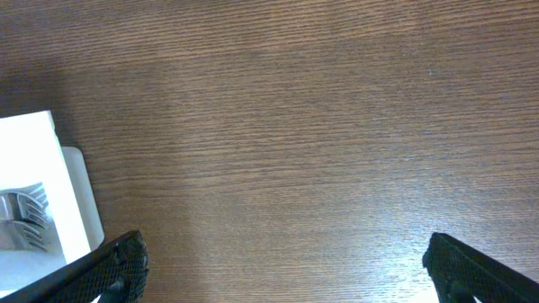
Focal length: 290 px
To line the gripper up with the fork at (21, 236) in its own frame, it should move 21.3cm left and 9.6cm down.
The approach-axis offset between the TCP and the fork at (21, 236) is 10.6cm.
